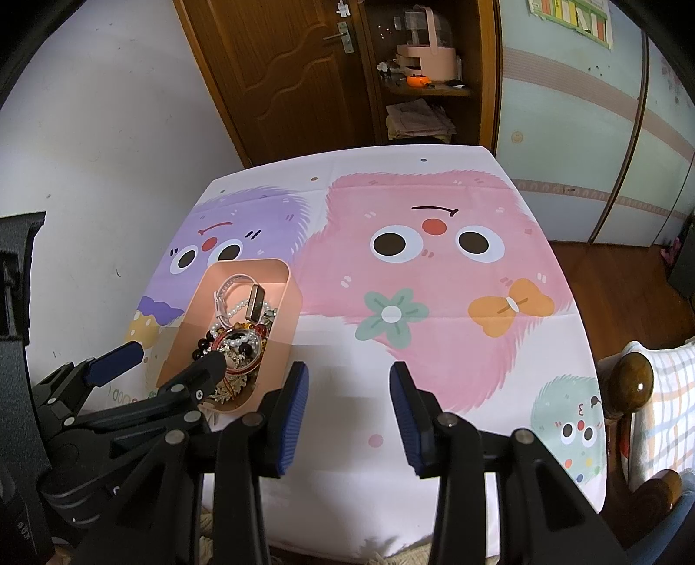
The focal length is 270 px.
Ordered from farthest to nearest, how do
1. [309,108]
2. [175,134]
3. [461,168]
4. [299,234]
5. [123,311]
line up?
[309,108], [175,134], [123,311], [461,168], [299,234]

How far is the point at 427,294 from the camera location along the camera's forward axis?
0.287 m

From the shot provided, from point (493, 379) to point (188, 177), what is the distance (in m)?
1.377

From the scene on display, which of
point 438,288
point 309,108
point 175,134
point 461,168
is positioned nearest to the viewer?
point 438,288

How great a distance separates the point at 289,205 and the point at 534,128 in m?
0.905

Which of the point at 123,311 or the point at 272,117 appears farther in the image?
the point at 272,117

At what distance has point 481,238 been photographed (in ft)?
1.048

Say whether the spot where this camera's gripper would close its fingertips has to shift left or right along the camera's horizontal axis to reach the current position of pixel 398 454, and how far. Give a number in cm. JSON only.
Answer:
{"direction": "right", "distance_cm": 4.3}

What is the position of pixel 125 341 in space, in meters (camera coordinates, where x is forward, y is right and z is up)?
(0.333, -0.381, -0.072)

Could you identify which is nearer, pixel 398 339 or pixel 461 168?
pixel 398 339

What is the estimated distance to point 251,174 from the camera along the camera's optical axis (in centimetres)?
54.4

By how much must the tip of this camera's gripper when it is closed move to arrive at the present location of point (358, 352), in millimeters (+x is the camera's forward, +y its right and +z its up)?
(134, 9, -16)

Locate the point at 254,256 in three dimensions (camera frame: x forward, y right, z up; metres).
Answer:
(0.374, -0.139, 0.064)

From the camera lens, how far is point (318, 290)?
1.036ft

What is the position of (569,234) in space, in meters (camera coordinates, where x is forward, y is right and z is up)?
(1.007, 1.162, 0.339)

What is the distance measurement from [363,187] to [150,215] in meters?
0.917

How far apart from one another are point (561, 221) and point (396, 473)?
1.372 meters

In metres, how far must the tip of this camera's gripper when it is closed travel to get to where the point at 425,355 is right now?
0.142

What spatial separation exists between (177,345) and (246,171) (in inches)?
18.70

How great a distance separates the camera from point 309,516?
177 millimetres

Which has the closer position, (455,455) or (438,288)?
(455,455)

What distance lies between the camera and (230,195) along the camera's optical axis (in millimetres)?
504

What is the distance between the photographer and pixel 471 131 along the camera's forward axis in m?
0.755

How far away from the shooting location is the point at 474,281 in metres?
0.284

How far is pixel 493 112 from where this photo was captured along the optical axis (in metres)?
0.611

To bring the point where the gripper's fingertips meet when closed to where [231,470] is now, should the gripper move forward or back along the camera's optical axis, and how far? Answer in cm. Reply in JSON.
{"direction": "back", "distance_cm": 7.5}

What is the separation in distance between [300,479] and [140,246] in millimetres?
1013
